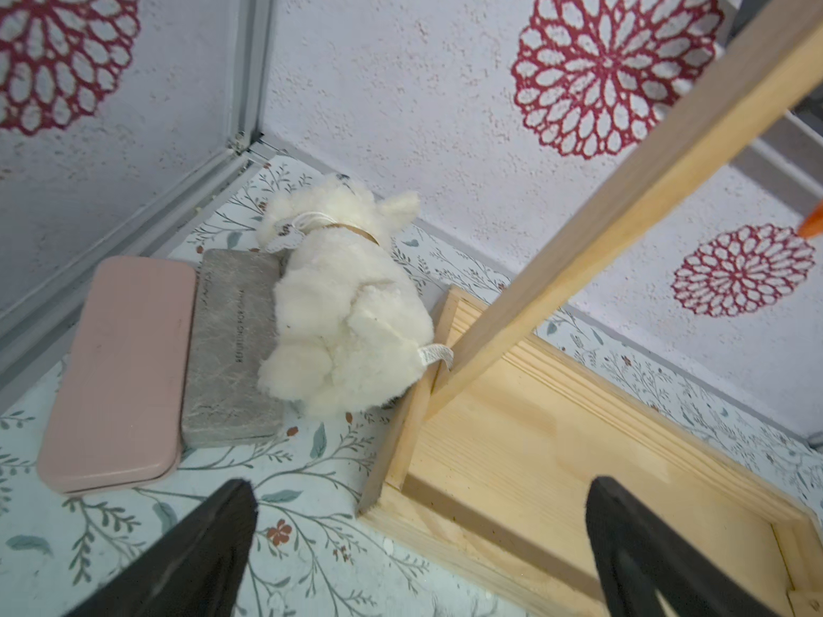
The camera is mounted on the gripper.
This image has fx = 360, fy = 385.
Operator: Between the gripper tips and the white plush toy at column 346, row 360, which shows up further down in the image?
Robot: The gripper tips are further down in the image.
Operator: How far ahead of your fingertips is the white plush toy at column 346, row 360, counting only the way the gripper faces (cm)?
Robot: Depth-wise, along the approach, the white plush toy at column 346, row 360 lies in front of the fingers by 15.7 centimetres.
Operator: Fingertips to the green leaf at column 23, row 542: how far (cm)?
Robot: From the fingertips, the distance to the green leaf at column 23, row 542 comes to 26.9 centimetres.
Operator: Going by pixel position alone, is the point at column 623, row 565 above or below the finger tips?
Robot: In the picture, the point at column 623, row 565 is below the finger tips.
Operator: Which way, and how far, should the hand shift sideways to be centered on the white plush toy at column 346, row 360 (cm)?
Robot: The lateral move that lines the hand up with the white plush toy at column 346, row 360 is 6.3 centimetres to the left.
